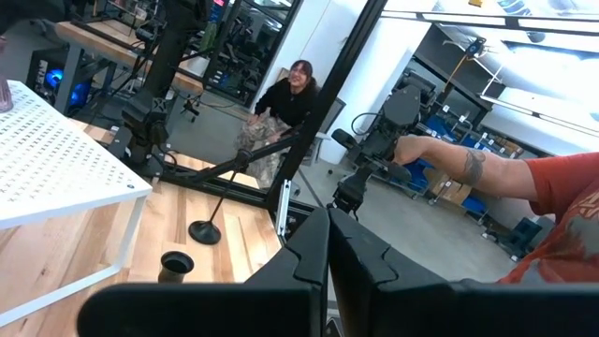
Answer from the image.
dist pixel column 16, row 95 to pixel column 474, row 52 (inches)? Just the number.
217.5

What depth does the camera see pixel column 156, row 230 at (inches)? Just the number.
24.1

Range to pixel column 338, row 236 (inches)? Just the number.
3.4

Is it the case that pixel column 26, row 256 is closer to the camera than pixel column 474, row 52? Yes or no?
yes

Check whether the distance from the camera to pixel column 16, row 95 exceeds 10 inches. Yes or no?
yes

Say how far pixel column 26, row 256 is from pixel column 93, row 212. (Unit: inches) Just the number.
5.6

